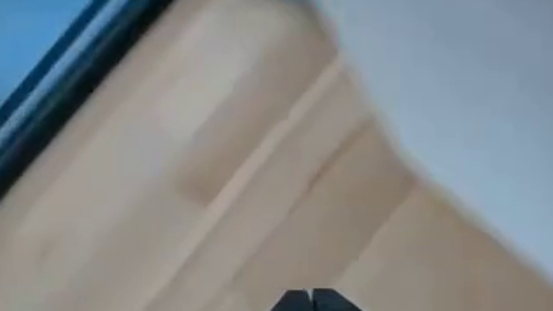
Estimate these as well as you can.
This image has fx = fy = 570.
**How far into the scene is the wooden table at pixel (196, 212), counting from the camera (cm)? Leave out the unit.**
34.6

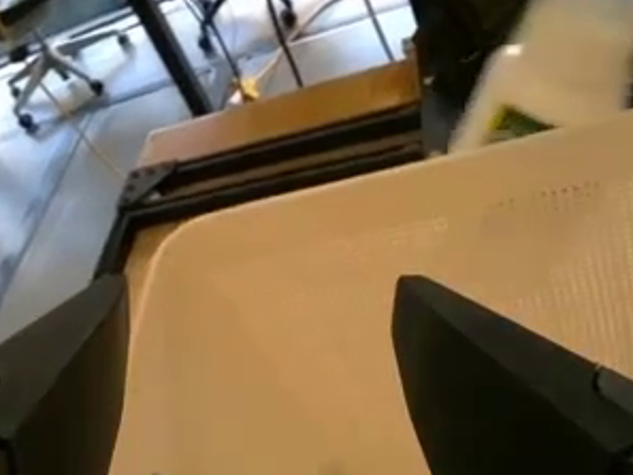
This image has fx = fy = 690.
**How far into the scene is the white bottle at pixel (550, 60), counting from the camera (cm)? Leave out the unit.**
30.2

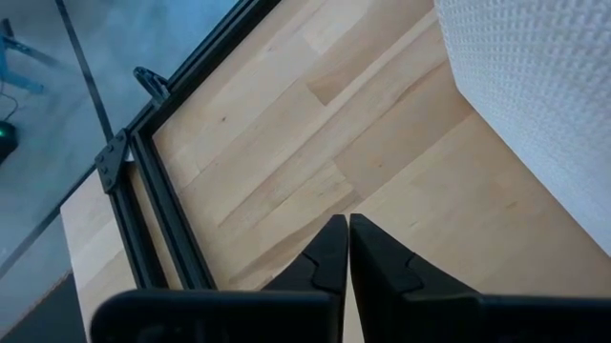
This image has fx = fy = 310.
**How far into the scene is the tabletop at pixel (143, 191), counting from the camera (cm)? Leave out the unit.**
37.2

